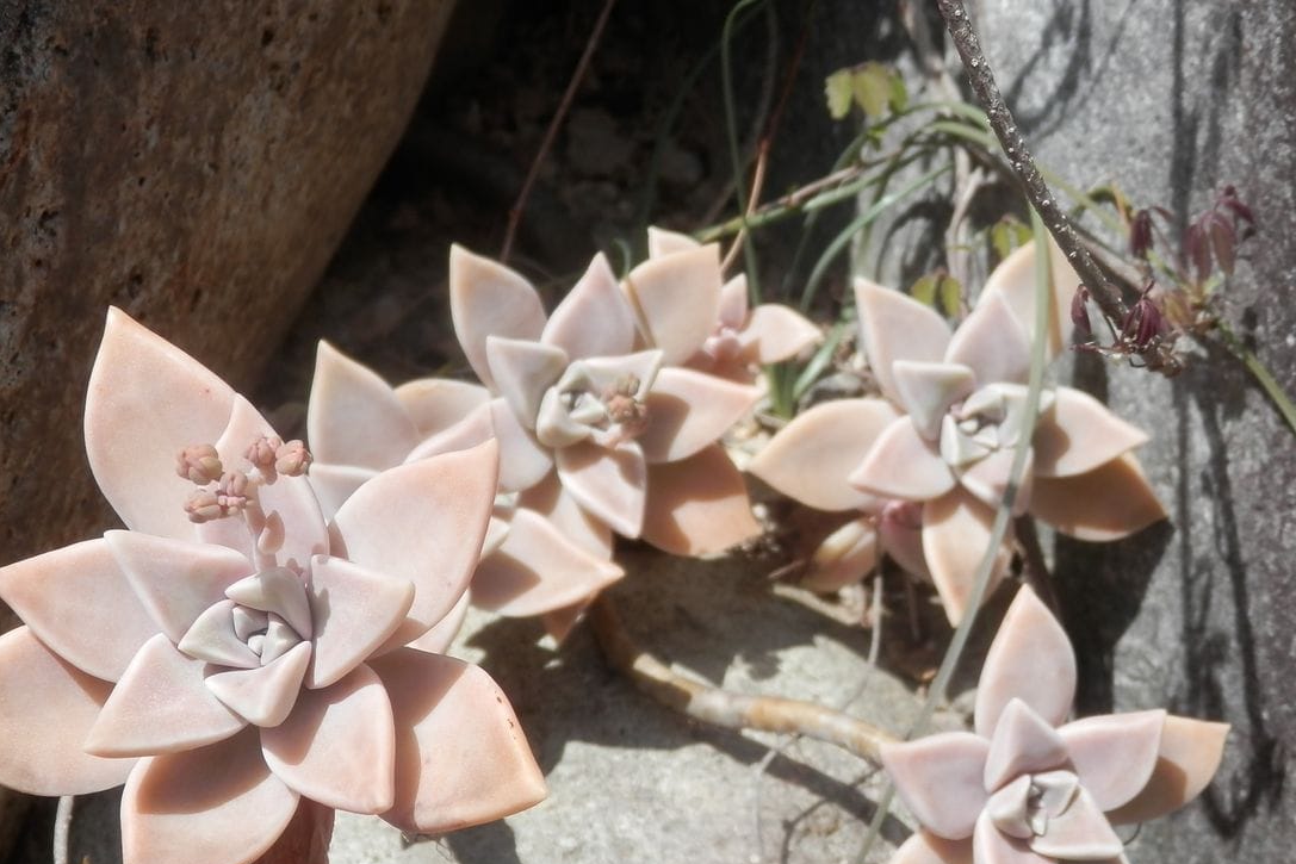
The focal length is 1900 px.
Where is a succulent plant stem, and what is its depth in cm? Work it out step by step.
Location: (729, 701)
Edge pixels: (590, 627), (876, 752)
Apparent span = sqrt((876 - 590)^2 + (752 - 627)^2) = 312 px
Physical span: about 6.3 cm
Distance = focal length * physical span / apparent span = 1900 * 6.3 / 312 = 38.4 cm
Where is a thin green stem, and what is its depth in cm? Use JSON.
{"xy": [984, 566], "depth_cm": 36.9}
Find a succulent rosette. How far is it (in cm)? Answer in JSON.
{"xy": [239, 648], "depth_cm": 30.3}
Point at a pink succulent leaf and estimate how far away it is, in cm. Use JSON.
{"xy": [20, 718], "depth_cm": 30.1}
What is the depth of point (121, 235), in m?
0.359
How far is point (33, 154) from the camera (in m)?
0.334
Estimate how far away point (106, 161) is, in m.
0.349
